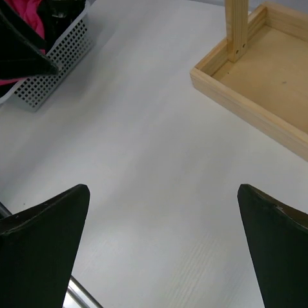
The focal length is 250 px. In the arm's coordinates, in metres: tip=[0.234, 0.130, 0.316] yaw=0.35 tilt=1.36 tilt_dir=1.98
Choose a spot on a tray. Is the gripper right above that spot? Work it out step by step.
Tray: pixel (266, 130)
Going straight down, the gripper lands at: (213, 250)
Error right in the image ≈ 0.113 m
Error up in the image ≈ 0.198 m
Image right, in the arm's axes = (cos(yaw), sin(yaw)) = (cos(0.35), sin(0.35)) = (0.939, 0.343)
Image up, in the arm's axes = (-sin(yaw), cos(yaw)) = (-0.343, 0.939)
Move = error right × image right + error up × image up = 0.113 × (0.939, 0.343) + 0.198 × (-0.343, 0.939) = (0.038, 0.225) m
New position = tip + move = (0.234, 0.130) + (0.038, 0.225) = (0.272, 0.355) m
Length of the move = √(0.038² + 0.225²) = 0.228 m
Lined up (within 0.02 m)? 0.228 ≥ 0.02, so no
